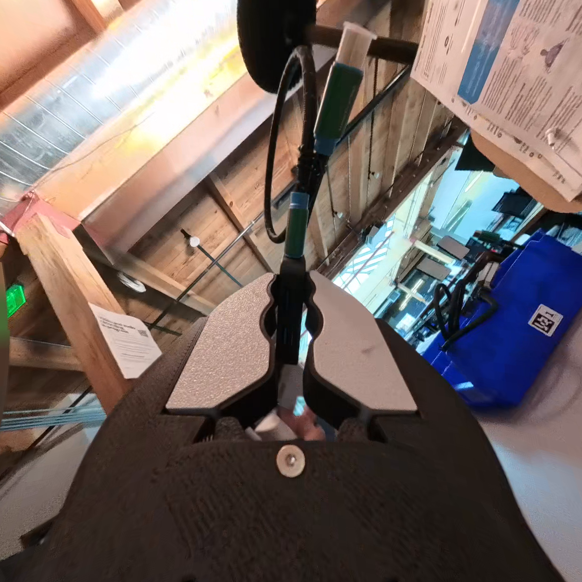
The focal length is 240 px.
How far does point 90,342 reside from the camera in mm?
1011

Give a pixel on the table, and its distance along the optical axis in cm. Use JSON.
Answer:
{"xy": [535, 472], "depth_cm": 22.8}

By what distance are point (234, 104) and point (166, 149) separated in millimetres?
603

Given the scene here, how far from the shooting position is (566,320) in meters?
0.351

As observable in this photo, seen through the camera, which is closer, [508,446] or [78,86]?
[508,446]

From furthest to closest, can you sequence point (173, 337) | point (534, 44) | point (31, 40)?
point (173, 337) → point (31, 40) → point (534, 44)

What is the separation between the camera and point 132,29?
1208 mm

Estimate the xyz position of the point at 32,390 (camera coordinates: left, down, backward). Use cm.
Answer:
(299.2, 115.6, -282.7)

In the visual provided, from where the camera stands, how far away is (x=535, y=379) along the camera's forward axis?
0.329m

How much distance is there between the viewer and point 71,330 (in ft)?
3.537

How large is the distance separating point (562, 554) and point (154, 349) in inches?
50.78

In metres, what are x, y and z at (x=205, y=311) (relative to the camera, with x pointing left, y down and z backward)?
(1.293, 0.316, -3.713)

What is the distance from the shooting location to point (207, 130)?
174.8cm

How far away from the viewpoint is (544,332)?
34.8 cm

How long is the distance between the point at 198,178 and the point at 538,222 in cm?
236.9

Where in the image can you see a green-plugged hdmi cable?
(296, 231)

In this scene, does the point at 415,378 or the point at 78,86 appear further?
the point at 78,86

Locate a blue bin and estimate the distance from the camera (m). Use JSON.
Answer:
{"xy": [516, 340], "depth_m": 0.348}

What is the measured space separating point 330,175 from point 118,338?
434.0 cm

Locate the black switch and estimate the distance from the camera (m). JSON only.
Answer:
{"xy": [289, 310], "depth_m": 0.124}

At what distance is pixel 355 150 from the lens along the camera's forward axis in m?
4.280
